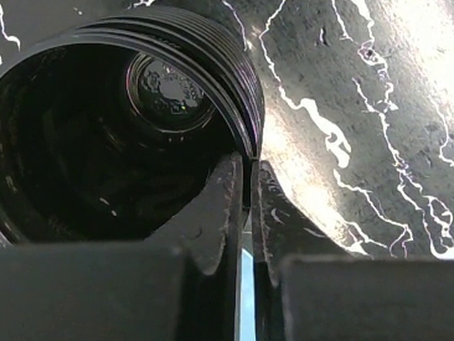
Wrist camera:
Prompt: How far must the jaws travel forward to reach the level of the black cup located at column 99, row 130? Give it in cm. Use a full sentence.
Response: The gripper's remaining advance to be level with the black cup located at column 99, row 130 is 5.1 centimeters.

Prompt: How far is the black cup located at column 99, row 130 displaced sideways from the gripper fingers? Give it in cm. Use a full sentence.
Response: The sideways correction needed to align the end effector with the black cup located at column 99, row 130 is 6.9 centimeters to the left.

